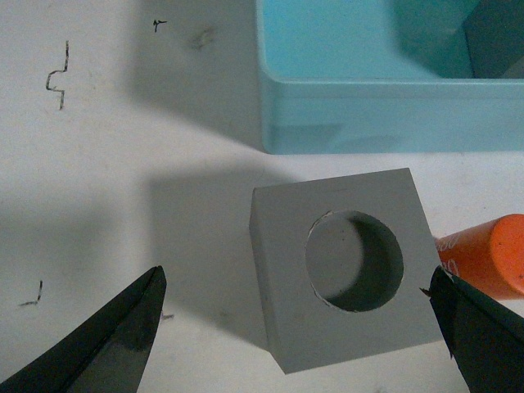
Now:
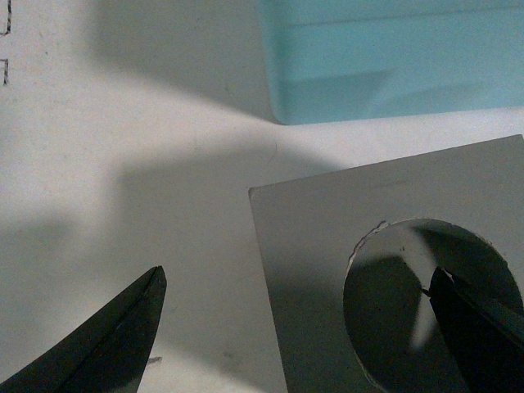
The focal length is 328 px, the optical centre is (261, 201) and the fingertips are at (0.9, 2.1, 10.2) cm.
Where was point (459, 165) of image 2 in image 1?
[374, 182]
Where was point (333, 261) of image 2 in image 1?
[299, 231]
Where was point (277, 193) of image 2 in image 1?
[269, 192]
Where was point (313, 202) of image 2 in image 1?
[289, 198]
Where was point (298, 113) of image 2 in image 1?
[281, 147]
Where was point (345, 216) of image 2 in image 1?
[308, 206]
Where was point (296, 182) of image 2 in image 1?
[281, 186]
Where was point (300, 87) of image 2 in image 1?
[284, 131]
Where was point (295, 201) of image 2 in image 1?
[279, 196]
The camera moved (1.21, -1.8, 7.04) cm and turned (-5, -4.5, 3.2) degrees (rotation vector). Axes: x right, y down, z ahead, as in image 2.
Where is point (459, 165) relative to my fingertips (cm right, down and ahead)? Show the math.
Match in image 1: (374, 182)
Lens distortion: small
Without the rotation = (374, 182) rotated by (5, 4.5, -3.2) degrees = (403, 145)
Parallax in x = 403 - 459 = -56 px
Pixels from centre = 403 - 261 = 142 px
Depth = (focal length × move right - pixels from centre × move ahead) / parallax = (328 × 1.21 - 142 × 7.04) / (-56) = (396.88 - 999.68) / (-56) = -602.8 / (-56) = 10.8 cm
Right of the camera = (x - centre x) × depth / focal length = (459 - 261) × 10.8 / 328 = 6.5 cm
Down from the camera = (y - centre y) × depth / focal length = (165 - 201) × 10.8 / 328 = -1.2 cm
From the fingertips = (right, down, depth) - fingertips = (6.5, -1.2, 10.8) - (0.9, 2.1, 10.2) = (5.6, -3.3, 0.6) cm
Between the fingers? no
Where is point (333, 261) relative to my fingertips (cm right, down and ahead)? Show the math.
Match in image 1: (299, 231)
Lens distortion: small
Without the rotation = (299, 231) rotated by (5, 4.5, -3.2) degrees = (326, 200)
Parallax in y = 200 - 261 = -61 px
Pixels from centre = 200 - 201 = -1 px
Depth = (focal length × move down - pixels from centre × move ahead) / parallax = (328 × (-1.8) - (-1) × 7.04) / (-61) = (-590.4 - (-7.04)) / (-61) = -583.36 / (-61) = 9.6 cm
Right of the camera = (x - centre x) × depth / focal length = (333 - 261) × 9.6 / 328 = 2.1 cm
Down from the camera = (y - centre y) × depth / focal length = (261 - 201) × 9.6 / 328 = 1.8 cm
From the fingertips = (right, down, depth) - fingertips = (2.1, 1.8, 9.6) - (0.9, 2.1, 10.2) = (1.2, -0.3, -0.6) cm
Between the fingers? yes
